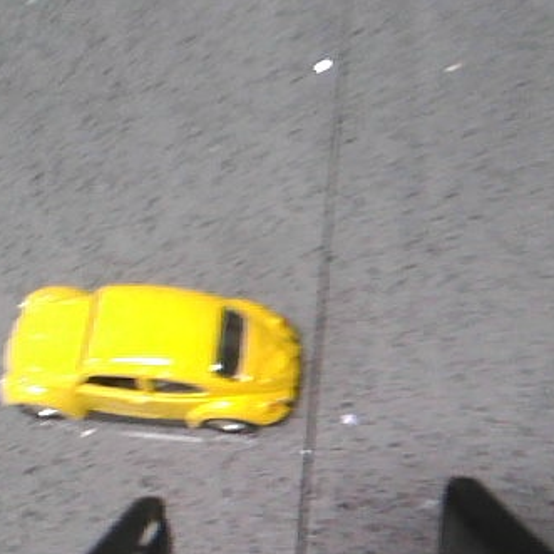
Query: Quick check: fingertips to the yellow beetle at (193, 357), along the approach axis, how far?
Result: About 6.2 in along the axis.
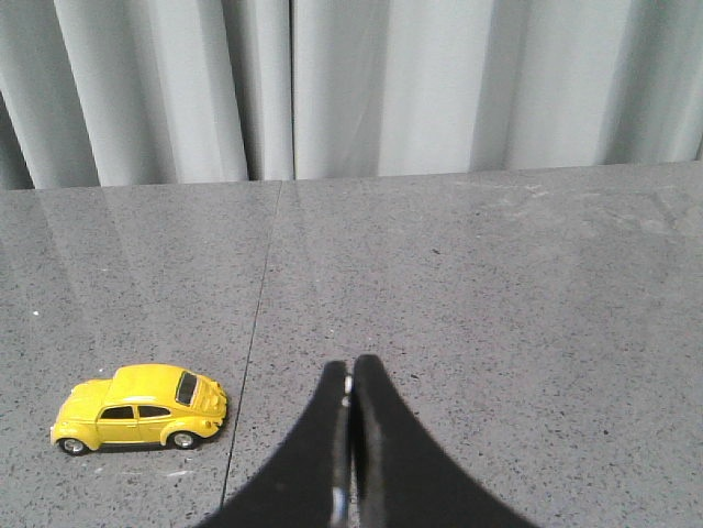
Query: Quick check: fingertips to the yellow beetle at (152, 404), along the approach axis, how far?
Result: About 7.1 in along the axis.
